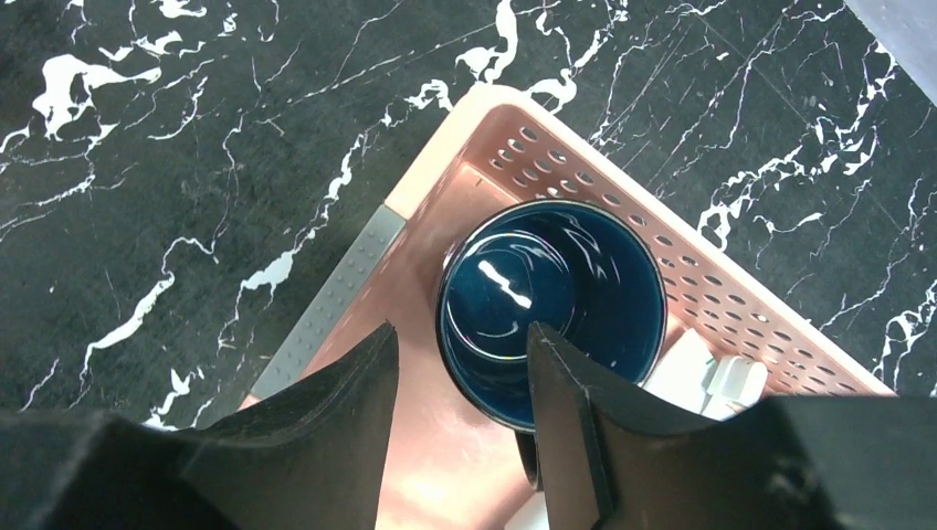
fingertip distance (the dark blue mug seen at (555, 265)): 10.8 centimetres
